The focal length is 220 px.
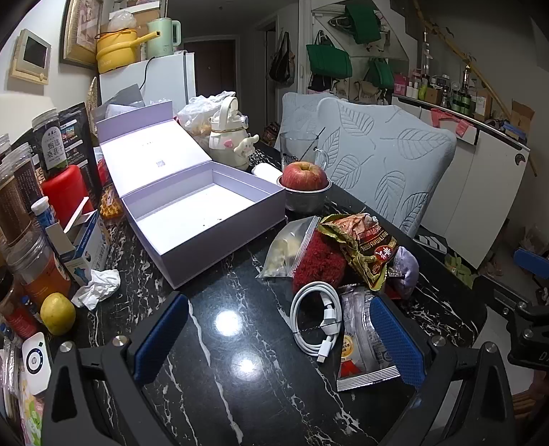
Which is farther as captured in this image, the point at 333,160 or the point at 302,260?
the point at 333,160

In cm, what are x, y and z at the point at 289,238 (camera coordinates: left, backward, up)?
(-1.8, -26.8, -1.9)

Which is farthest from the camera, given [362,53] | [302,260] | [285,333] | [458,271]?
[362,53]

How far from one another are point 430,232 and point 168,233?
1.698 meters

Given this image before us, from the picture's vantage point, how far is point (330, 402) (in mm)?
144

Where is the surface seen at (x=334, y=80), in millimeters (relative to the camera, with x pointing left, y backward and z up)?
(-569, -1741, 1375)

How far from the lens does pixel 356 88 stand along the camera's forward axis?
200.4cm

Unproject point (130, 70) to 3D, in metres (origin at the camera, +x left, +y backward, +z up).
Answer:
(0.701, -0.703, 0.747)

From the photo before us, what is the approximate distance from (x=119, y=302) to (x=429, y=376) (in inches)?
12.61

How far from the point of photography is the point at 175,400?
140 millimetres

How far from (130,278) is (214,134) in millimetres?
357

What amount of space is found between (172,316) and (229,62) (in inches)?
164.76

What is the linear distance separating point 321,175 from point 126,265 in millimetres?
348

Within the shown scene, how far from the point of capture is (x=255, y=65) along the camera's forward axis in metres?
2.784

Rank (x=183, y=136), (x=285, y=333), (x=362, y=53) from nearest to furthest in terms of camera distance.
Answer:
(x=285, y=333)
(x=183, y=136)
(x=362, y=53)

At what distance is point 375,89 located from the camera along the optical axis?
1.988 metres

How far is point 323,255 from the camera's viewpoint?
0.229 meters

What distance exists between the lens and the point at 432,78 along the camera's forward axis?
114.8 cm

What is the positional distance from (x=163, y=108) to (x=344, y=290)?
60.1 centimetres

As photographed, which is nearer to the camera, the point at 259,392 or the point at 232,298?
the point at 259,392

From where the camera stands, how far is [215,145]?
1.576 feet

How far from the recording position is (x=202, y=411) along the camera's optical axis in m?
0.135

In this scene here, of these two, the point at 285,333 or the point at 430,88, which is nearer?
the point at 285,333
